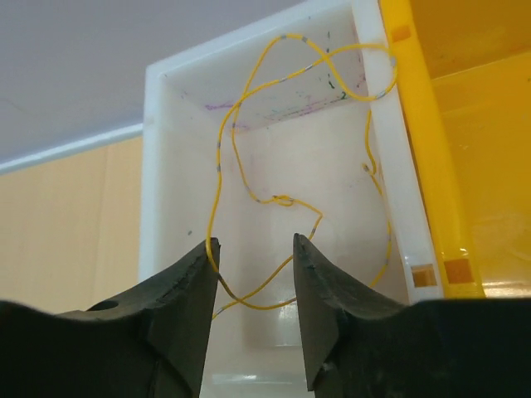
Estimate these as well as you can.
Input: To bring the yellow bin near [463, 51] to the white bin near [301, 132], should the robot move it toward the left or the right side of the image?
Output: Left
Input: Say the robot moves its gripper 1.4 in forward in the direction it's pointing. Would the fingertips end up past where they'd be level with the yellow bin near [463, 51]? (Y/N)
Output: N
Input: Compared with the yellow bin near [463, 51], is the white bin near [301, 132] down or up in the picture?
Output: Down
